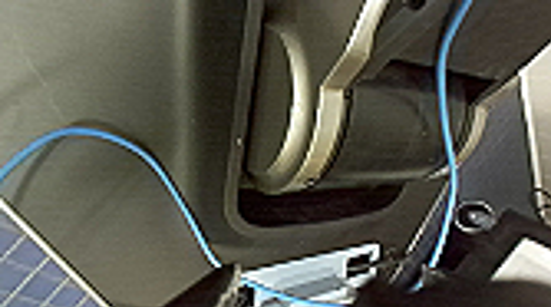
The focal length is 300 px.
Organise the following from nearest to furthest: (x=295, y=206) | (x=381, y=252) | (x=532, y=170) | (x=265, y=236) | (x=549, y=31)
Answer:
1. (x=549, y=31)
2. (x=265, y=236)
3. (x=295, y=206)
4. (x=381, y=252)
5. (x=532, y=170)

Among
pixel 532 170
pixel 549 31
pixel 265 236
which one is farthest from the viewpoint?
pixel 532 170

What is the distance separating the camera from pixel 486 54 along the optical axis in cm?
17.7

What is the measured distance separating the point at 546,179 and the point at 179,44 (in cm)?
177.1

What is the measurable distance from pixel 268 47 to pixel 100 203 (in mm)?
153

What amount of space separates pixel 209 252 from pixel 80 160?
11.0cm

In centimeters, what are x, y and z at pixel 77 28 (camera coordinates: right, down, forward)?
(-11.7, -7.4, 17.6)

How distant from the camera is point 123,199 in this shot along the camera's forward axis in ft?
0.68

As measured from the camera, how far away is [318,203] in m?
0.30

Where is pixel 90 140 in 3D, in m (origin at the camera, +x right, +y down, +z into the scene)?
(-0.118, -0.008, 0.188)

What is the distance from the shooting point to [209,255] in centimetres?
22.6

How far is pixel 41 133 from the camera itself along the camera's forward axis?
0.582ft

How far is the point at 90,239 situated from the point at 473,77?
297mm

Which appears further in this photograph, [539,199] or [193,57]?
[539,199]

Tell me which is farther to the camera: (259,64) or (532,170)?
(532,170)

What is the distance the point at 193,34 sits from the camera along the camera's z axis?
0.20m

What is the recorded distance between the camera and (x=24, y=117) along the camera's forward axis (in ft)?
0.56

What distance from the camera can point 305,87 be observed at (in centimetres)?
16.6

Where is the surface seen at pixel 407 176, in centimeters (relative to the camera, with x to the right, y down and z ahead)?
(10.5, 1.8, 23.6)

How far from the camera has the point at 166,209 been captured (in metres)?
0.22

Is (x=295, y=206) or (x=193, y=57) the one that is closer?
(x=193, y=57)

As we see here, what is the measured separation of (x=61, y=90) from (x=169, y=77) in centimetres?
6.4

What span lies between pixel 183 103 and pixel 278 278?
0.629 ft
